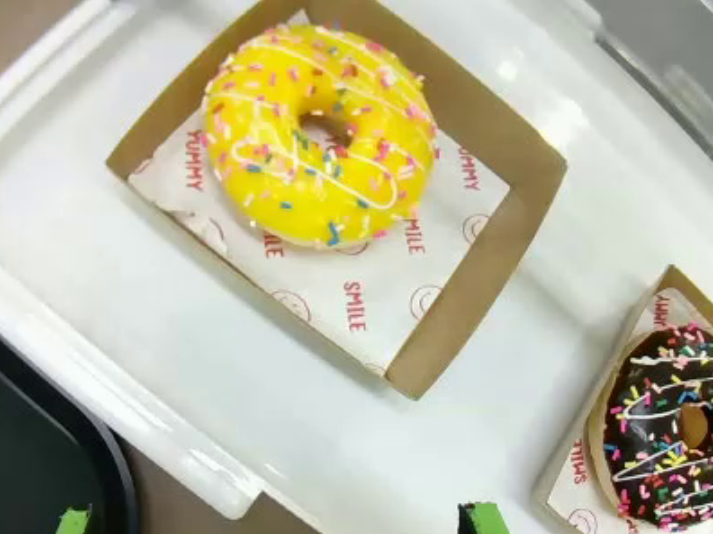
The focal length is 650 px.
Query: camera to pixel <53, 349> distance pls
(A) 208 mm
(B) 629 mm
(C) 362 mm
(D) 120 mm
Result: A
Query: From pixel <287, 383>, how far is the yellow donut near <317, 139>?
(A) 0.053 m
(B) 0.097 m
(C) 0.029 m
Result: B
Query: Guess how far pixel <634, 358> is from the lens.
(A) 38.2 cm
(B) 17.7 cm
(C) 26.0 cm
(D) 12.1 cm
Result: C
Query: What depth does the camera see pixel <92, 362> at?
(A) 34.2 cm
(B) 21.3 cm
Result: B
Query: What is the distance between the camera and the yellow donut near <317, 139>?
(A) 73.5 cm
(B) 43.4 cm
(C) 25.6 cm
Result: C
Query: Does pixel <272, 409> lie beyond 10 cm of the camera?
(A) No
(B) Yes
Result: B
